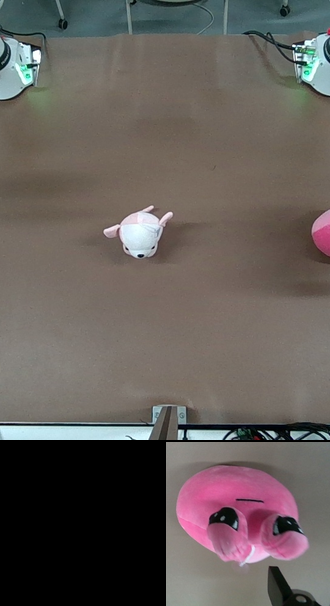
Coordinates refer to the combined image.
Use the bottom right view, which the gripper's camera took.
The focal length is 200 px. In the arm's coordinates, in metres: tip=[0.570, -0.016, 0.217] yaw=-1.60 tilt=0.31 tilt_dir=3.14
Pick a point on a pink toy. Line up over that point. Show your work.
Pink toy: at (236, 514)
Where the gripper would land: (211, 550)
Error right in the image: about 0.026 m
Error up in the image: about 0.029 m
Image right, in the arm's axes = (cos(yaw), sin(yaw)) = (cos(-1.60), sin(-1.60)) = (-0.029, -1.000)
Image up, in the arm's axes = (-sin(yaw), cos(yaw)) = (1.000, -0.029)
Move = error right * image right + error up * image up = 0.026 * (-0.029, -1.000) + 0.029 * (1.000, -0.029) = (0.028, -0.027) m
Target = tip + move = (0.570, -0.016) + (0.028, -0.027) = (0.598, -0.043) m
Distance to move = sqrt(0.028^2 + (-0.027)^2) = 0.039 m
Already lined up (within 0.02 m)? 0.039 >= 0.02, so no
